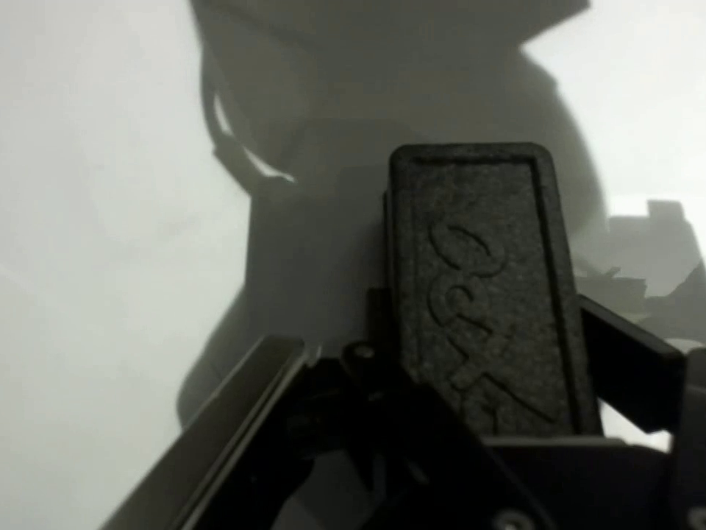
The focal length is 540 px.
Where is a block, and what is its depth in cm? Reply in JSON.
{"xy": [483, 294], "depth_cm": 14.0}
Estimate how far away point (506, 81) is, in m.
0.219
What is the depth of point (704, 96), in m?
0.206
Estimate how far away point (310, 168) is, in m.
0.211
